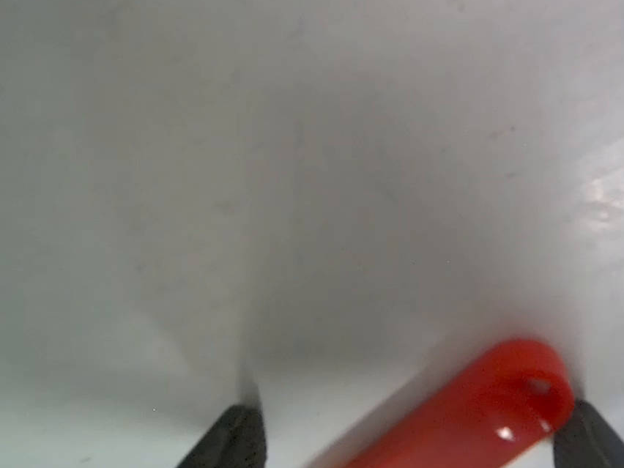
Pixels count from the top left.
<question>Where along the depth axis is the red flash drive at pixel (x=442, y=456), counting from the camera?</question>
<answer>9.4 cm.</answer>
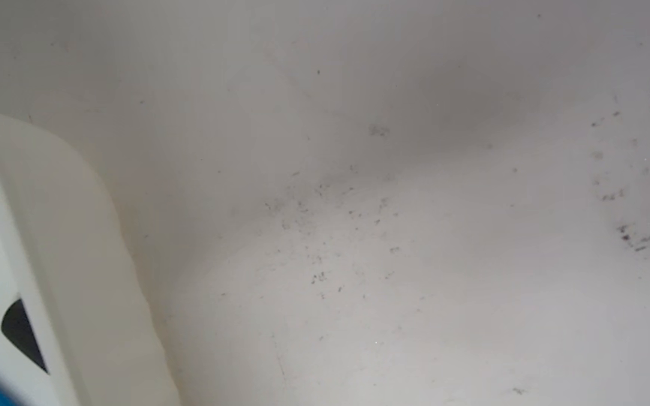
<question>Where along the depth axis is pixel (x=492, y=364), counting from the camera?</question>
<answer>16.6 cm.</answer>
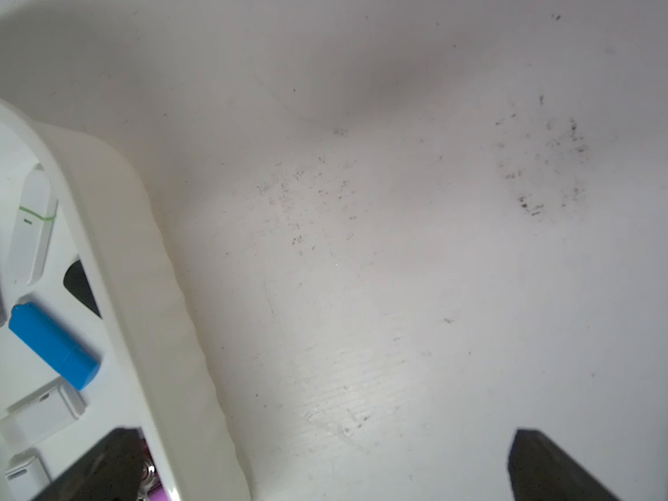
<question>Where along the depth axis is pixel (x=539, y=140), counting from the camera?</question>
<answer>16.9 cm.</answer>
